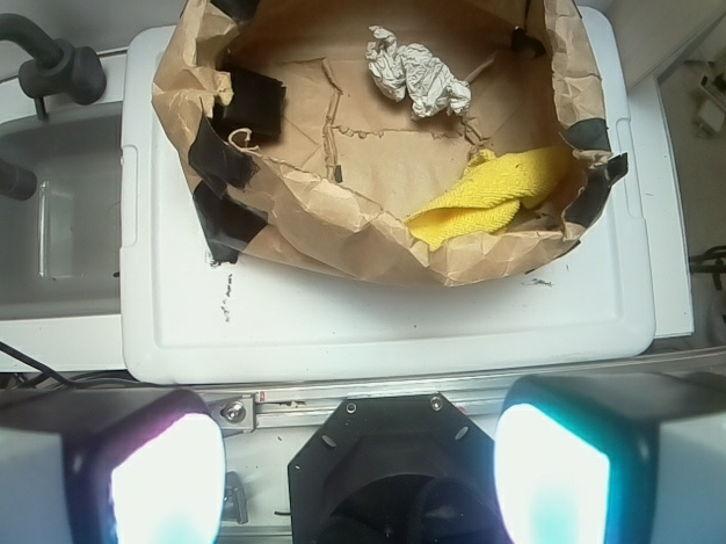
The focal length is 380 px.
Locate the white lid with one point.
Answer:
(377, 319)

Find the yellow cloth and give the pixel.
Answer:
(493, 196)

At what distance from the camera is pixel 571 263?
12.10 inches

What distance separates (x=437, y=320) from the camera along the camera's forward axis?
298 mm

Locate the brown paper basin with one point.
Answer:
(332, 219)

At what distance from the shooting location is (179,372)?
11.28 inches

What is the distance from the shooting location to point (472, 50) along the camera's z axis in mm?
299

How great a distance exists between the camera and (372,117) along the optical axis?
0.965ft

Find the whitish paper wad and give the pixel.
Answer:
(414, 74)
